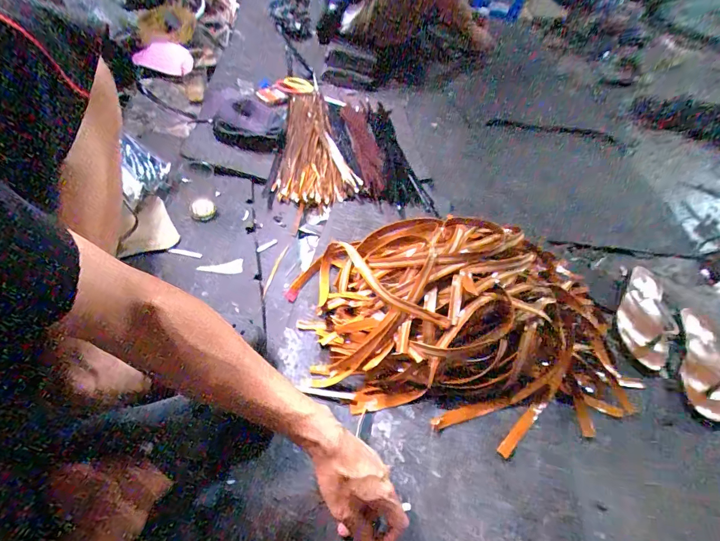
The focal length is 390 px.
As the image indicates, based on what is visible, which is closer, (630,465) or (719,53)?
(630,465)

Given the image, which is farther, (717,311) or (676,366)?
(717,311)

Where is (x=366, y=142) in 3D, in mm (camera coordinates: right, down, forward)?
(19, -404, 1216)

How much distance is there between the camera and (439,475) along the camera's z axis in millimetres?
499

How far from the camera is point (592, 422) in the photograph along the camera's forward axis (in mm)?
576

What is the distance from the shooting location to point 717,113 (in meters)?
1.458

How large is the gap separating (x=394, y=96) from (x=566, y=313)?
0.914 metres

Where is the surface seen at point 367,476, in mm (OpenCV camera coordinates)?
(8, 215, 404)

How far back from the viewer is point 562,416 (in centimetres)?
55.6

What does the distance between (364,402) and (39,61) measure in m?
0.494

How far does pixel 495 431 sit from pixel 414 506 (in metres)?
0.149

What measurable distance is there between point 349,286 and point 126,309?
38.2cm

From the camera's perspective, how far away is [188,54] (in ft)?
3.745

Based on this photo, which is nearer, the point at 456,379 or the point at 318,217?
the point at 456,379

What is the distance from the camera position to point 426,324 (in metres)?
0.532

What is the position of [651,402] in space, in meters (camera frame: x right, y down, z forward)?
(0.475, 0.215, 0.629)

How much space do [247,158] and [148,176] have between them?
0.868 ft

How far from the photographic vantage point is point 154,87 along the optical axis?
44.67 inches

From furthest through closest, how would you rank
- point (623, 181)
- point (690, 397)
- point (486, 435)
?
1. point (623, 181)
2. point (690, 397)
3. point (486, 435)

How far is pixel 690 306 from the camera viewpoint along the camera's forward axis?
0.768 meters

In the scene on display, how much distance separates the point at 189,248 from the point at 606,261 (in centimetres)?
84.2

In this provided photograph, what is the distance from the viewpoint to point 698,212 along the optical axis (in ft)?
3.418

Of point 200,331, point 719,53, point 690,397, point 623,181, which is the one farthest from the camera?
point 719,53
